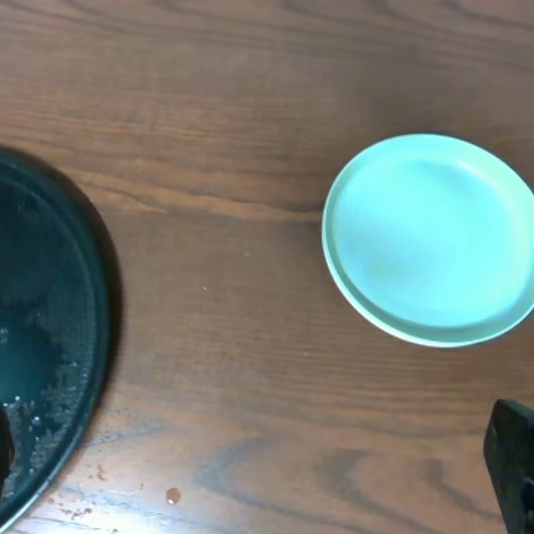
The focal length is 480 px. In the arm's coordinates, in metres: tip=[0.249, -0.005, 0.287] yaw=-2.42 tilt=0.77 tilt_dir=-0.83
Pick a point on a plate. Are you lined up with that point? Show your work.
Plate: pixel (433, 229)
Going straight down, the gripper lands at: (250, 439)
Gap right in the image ≈ 0.159 m
Gap up in the image ≈ 0.172 m
Image right, in the arm's axes = (cos(yaw), sin(yaw)) = (cos(-2.42), sin(-2.42)) = (-0.751, -0.661)
Image up, in the arm's axes = (-sin(yaw), cos(yaw)) = (0.661, -0.751)
Move = gap right · image right + gap up · image up = 0.159 · (-0.751, -0.661) + 0.172 · (0.661, -0.751) = (-0.006, -0.234) m
Goal = tip + move = (0.249, -0.005) + (-0.006, -0.234) = (0.243, -0.239) m
Distance to move = √((-0.006)² + (-0.234)²) = 0.234 m
Lined up (within 0.02 m)? 0.234 ≥ 0.02, so no
